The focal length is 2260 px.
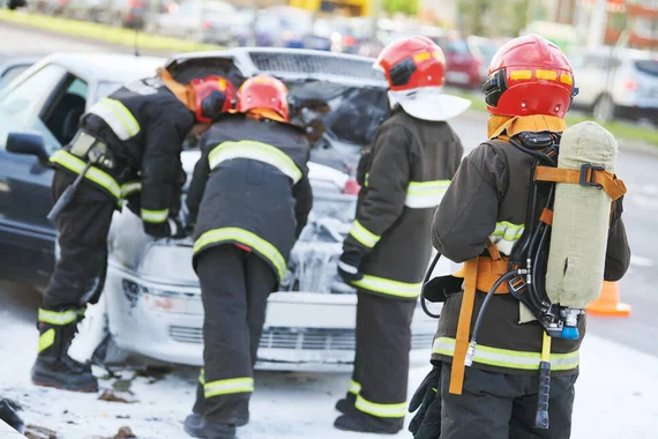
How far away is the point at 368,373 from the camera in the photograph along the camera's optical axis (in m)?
10.6

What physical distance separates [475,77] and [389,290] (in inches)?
1968

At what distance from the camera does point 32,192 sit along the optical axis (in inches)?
496

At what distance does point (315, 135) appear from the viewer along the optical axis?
13.6m

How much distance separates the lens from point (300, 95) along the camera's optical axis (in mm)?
13086

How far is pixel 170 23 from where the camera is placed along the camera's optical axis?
221 ft

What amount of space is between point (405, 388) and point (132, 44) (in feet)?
160

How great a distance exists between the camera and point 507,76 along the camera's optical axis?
288 inches

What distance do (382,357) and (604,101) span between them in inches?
1549

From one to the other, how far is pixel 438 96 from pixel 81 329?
8.61ft

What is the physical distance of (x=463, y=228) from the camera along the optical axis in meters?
6.94

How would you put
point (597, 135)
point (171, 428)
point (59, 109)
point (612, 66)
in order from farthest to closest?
point (612, 66) > point (59, 109) > point (171, 428) > point (597, 135)

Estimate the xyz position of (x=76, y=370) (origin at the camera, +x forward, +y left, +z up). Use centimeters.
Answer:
(1121, 125, -75)

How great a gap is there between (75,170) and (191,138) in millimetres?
2151

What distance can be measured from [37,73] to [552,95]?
22.7ft

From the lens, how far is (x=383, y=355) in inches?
416

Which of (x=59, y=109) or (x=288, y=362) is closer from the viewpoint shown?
(x=288, y=362)

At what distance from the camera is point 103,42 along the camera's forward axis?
5860cm

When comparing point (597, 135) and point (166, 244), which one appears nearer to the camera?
point (597, 135)

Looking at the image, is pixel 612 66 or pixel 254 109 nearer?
pixel 254 109

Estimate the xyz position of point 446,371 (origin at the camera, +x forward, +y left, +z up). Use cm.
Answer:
(717, -37, -48)

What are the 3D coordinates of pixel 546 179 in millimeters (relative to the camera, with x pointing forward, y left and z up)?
(6917, -667, 122)

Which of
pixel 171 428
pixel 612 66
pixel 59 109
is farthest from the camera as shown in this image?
pixel 612 66
